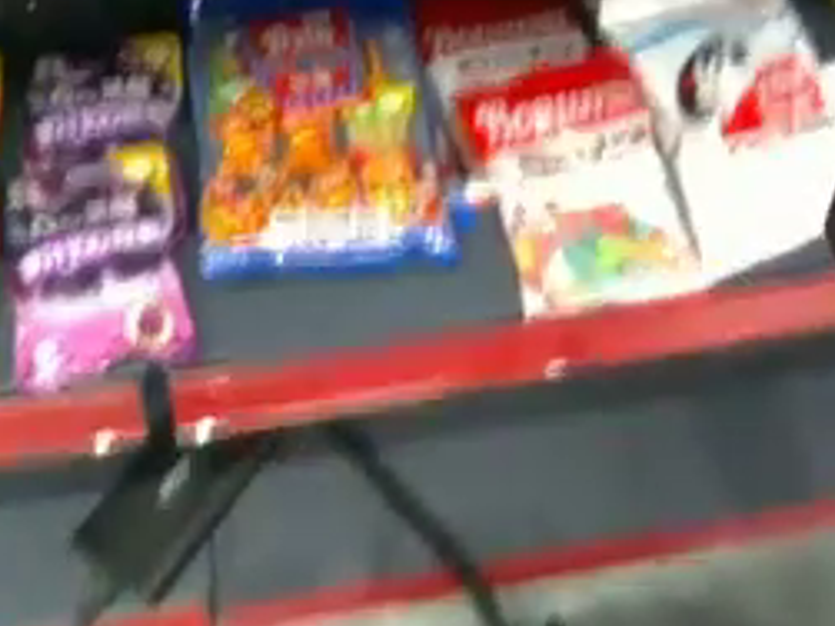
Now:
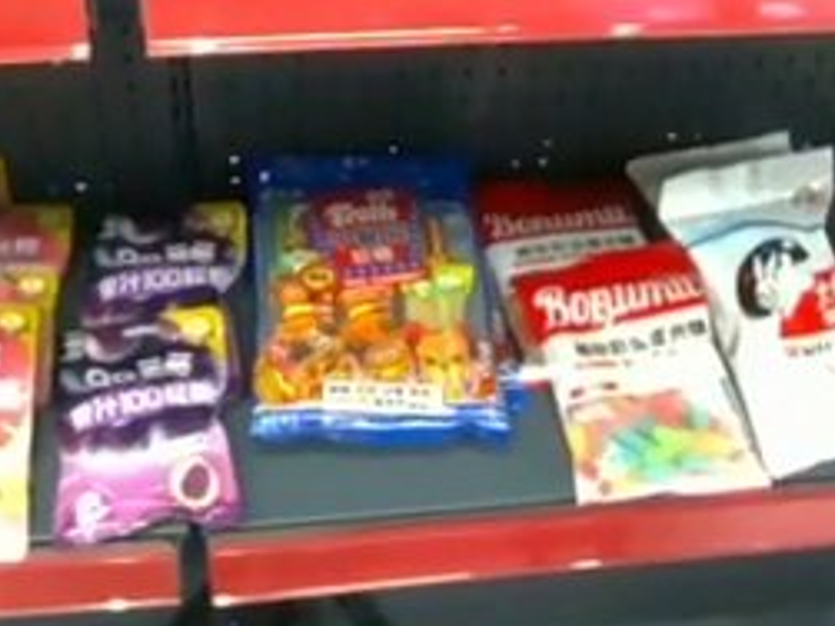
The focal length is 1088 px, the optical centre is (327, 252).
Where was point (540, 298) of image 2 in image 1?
[482, 114]
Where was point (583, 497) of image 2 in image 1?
[530, 311]
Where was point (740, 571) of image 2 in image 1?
[686, 353]
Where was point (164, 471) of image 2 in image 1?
[119, 313]
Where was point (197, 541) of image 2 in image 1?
[158, 379]
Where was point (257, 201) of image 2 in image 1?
[190, 31]
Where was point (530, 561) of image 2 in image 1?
[482, 374]
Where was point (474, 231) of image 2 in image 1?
[413, 48]
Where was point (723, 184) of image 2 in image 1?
out of view
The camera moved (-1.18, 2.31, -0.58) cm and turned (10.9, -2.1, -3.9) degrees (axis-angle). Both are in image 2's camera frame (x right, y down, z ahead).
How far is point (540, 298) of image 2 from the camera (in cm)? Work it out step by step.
In image 1: (482, 114)
Lens distortion: small
With the camera's turn undone = (482, 114) rotated by (-10.9, 2.1, 3.9) degrees = (524, 334)
Disparity in y = 334 - 298 = 36 px
Pixels from centre = 334 - 252 = 82 px
Depth = (focal length * move down - pixels from centre * move ahead) / disparity = (1088 * 2.31 - 82 * (-0.58)) / 36 = (2513.28 - (-47.56)) / 36 = 2560.84 / 36 = 71.1 cm
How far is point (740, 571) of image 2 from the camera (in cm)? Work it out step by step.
In image 1: (686, 353)
Lens distortion: small
With the camera's turn undone = (686, 353) rotated by (-10.9, 2.1, 3.9) degrees = (731, 598)
Disparity in y = 598 - 571 = 27 px
Pixels from centre = 598 - 252 = 346 px
Depth = (focal length * move down - pixels from centre * move ahead) / disparity = (1088 * 2.31 - 346 * (-0.58)) / 27 = (2513.28 - (-200.68)) / 27 = 2713.96 / 27 = 100.5 cm
